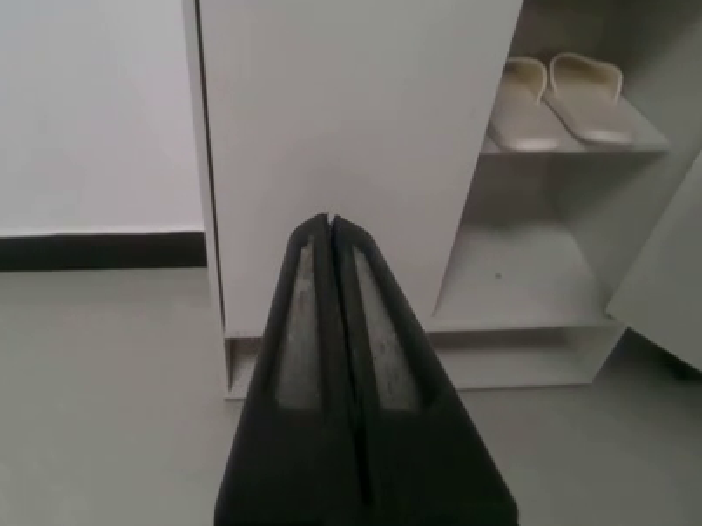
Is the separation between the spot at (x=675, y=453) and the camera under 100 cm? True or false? True.
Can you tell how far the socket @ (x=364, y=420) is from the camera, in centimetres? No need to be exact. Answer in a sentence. I can't spot any socket.
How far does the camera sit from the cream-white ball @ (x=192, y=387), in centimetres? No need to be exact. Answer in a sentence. I can't tell, because I don't see any cream-white ball.
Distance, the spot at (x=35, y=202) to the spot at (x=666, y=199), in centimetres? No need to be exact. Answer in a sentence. The real-world distance between the spot at (x=35, y=202) and the spot at (x=666, y=199) is approximately 86 cm.
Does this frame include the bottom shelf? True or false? True.
